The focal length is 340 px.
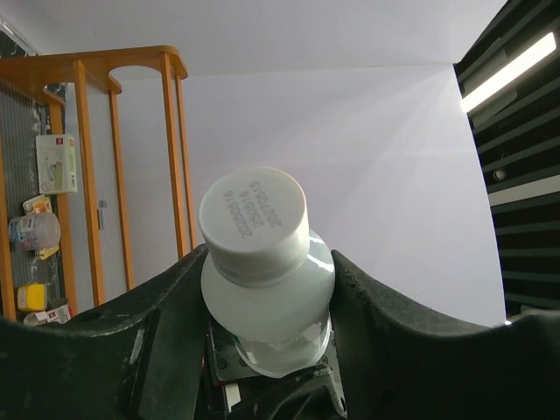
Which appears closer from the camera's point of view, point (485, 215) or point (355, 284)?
point (355, 284)

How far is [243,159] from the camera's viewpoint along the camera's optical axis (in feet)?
2.714

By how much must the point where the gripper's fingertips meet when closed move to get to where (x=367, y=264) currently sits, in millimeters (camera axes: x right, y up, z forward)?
(217, -101, 640)

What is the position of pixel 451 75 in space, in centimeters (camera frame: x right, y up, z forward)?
(46.0, 35.3, 87.7)

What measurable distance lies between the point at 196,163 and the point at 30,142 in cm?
32.9

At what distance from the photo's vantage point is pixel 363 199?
0.813 m

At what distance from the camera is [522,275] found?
2.277 meters

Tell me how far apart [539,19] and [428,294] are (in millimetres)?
2183

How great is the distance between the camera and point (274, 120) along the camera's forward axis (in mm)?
843

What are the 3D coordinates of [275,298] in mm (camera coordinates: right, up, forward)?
(0, -26, 103)

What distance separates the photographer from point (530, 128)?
7.158 feet

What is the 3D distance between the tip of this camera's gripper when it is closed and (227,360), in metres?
0.089

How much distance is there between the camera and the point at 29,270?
0.584 metres

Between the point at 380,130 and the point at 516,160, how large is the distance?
2057 mm

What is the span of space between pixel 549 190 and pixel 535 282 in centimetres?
59.9

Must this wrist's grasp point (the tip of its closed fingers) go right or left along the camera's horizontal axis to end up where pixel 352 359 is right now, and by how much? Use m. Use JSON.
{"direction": "right", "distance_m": 0.025}

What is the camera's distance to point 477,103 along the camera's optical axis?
8.157 feet

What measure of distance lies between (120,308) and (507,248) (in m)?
2.895

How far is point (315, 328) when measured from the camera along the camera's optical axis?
0.116m

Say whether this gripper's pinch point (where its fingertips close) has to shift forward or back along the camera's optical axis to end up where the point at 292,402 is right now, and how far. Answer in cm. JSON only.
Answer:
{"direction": "forward", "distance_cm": 2.0}

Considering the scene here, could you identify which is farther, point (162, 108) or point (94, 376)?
point (162, 108)

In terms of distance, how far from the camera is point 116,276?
609 millimetres

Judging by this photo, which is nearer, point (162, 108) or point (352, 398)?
point (352, 398)

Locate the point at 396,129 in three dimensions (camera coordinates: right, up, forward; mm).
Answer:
(304, 206, 846)

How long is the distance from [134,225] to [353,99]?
612 millimetres

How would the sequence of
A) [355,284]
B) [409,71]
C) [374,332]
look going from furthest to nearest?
[409,71] → [355,284] → [374,332]

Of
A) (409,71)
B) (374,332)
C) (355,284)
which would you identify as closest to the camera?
(374,332)
